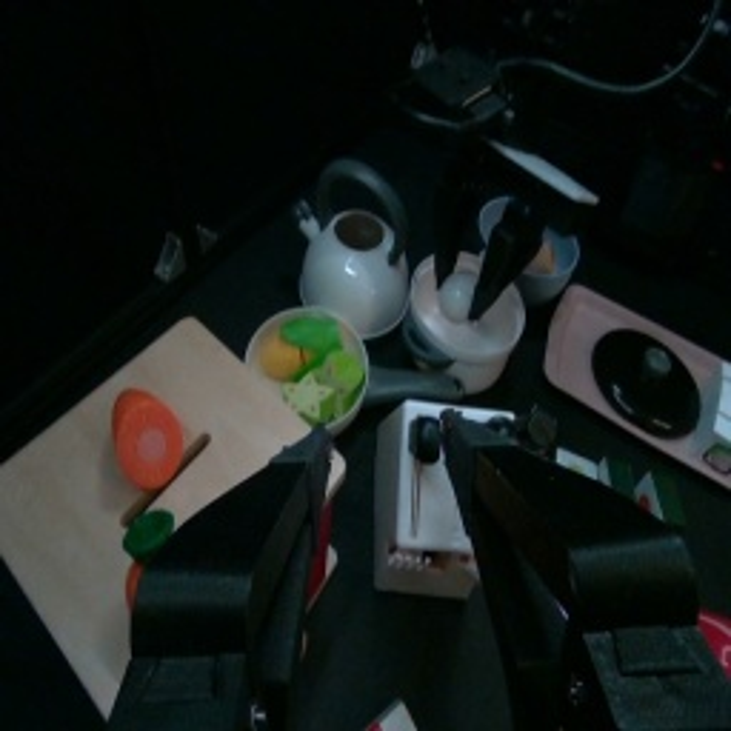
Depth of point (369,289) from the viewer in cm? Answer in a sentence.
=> From where the picture was taken, point (369,289) is about 30.2 centimeters away.
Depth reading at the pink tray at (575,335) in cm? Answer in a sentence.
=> Looking through the camera, the pink tray at (575,335) is about 35.3 centimeters away.
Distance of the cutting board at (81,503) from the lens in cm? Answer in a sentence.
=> From the lens, the cutting board at (81,503) is about 19.1 centimeters away.
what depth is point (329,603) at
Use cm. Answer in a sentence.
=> In this image, the depth of point (329,603) is roughly 23.5 centimeters.
